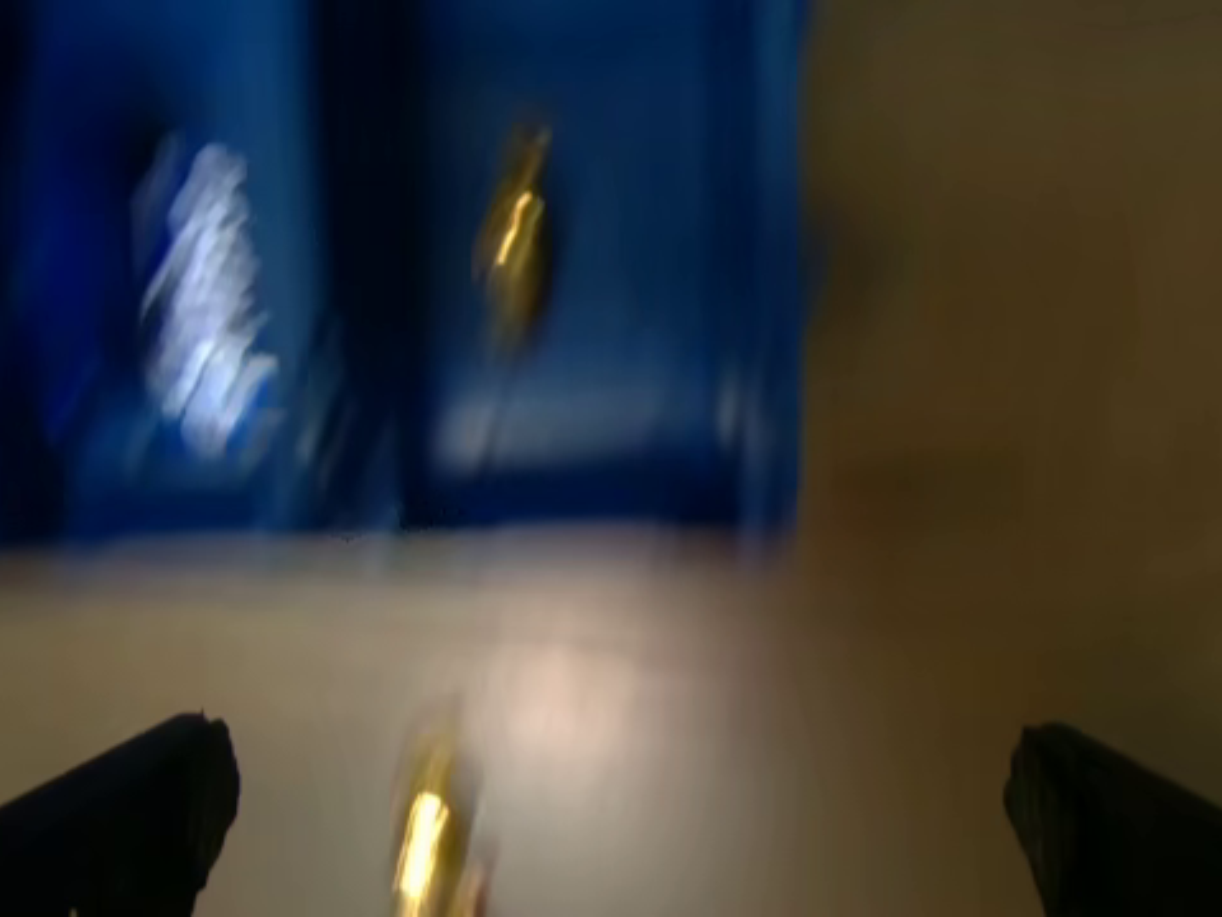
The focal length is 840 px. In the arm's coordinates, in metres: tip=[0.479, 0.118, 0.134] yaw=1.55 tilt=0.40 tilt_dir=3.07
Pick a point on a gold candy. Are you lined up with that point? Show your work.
Gold candy: pixel (512, 217)
Spot straight below the gripper: (624, 542)
Offset right in the image ≈ -0.033 m
Offset up in the image ≈ 0.086 m
Image right, in the arm's axes = (cos(yaw), sin(yaw)) = (cos(1.55), sin(1.55)) = (0.021, 1.000)
Image up, in the arm's axes = (-sin(yaw), cos(yaw)) = (-1.000, 0.021)
Move = offset right * image right + offset up * image up = -0.033 * (0.021, 1.000) + 0.086 * (-1.000, 0.021) = (-0.087, -0.031) m
New position = tip + move = (0.479, 0.118) + (-0.087, -0.031) = (0.392, 0.087) m
Length of the move = sqrt((-0.087)^2 + (-0.031)^2) = 0.092 m
Lined up (within 0.02 m)? 0.092 >= 0.02, so no
